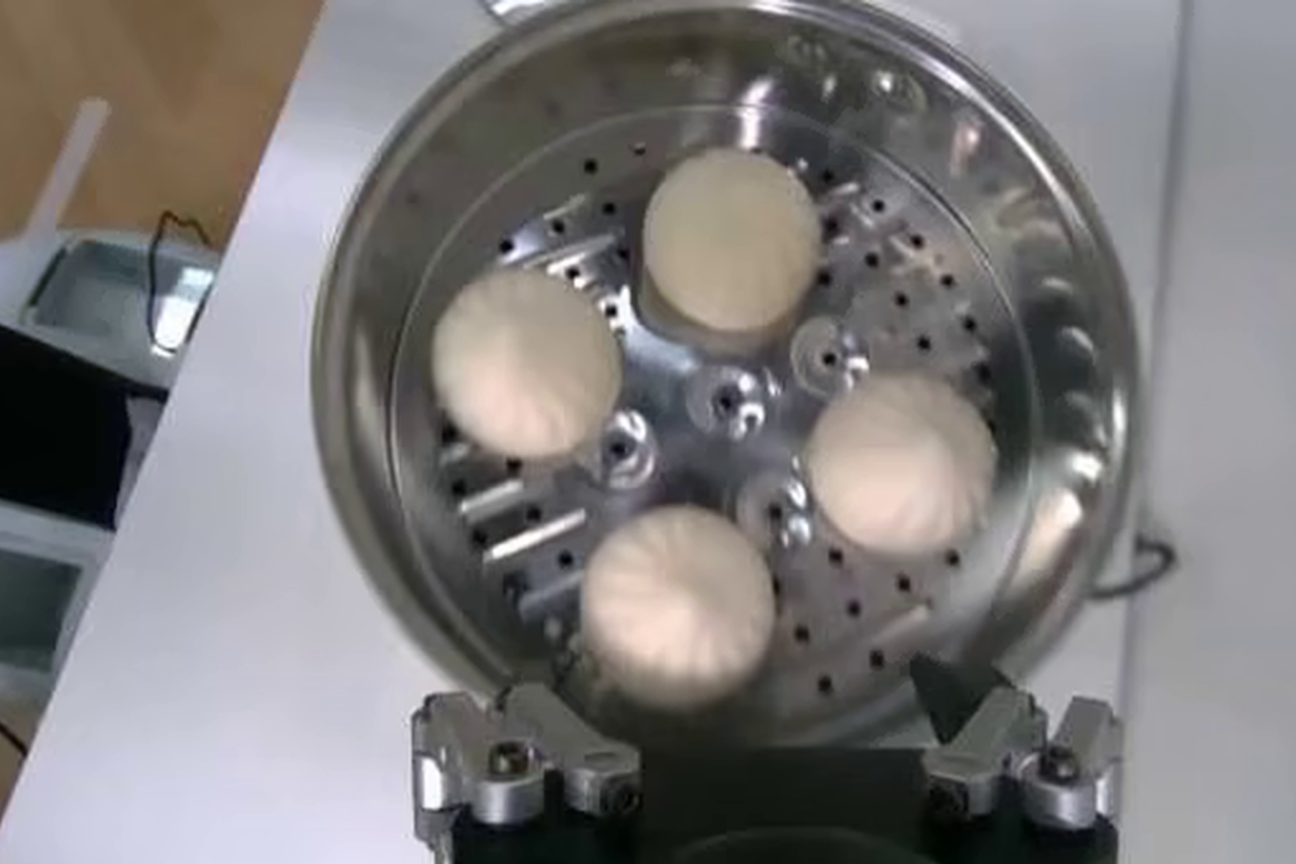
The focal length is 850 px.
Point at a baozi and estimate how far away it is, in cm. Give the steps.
Location: (730, 235)
Opposite edges: (731, 148), (731, 334)
Span in pixels = 334 - 148 = 186 px
Actual span ≈ 7.5 cm
Depth = focal length × actual span / span in pixels = 850 × 7.5 / 186 = 34.3 cm
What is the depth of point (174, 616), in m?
0.46
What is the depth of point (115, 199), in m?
1.32
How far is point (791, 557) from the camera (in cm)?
35.4
